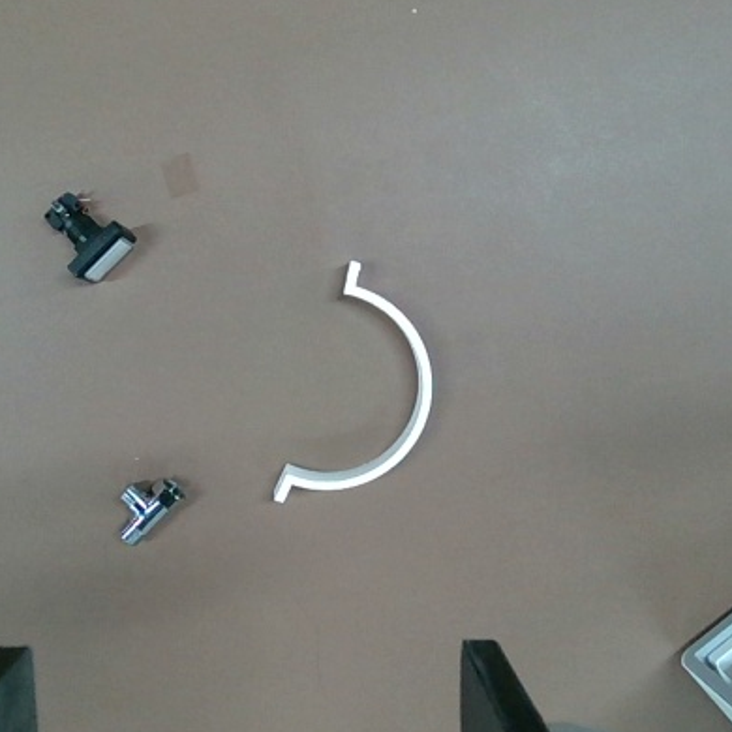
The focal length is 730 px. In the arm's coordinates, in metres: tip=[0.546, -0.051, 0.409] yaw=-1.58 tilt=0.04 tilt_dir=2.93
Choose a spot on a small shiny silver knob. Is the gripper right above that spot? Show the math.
Small shiny silver knob: at (147, 509)
Where the gripper would land: (288, 398)
Gap right in the picture ≈ -0.111 m
Gap up in the picture ≈ -0.082 m
Picture right, in the arm's axes = (cos(yaw), sin(yaw)) = (cos(-1.58), sin(-1.58)) = (-0.009, -1.000)
Picture up, in the arm's axes = (-sin(yaw), cos(yaw)) = (1.000, -0.009)
Move = gap right × picture right + gap up × picture up = -0.111 × (-0.009, -1.000) + (-0.082) × (1.000, -0.009) = (-0.081, 0.112) m
Goal = tip + move = (0.546, -0.051) + (-0.081, 0.112) = (0.465, 0.061) m
Distance to move = √((-0.081)² + 0.112²) = 0.138 m
Lined up (within 0.02 m)? 0.138 ≥ 0.02, so no
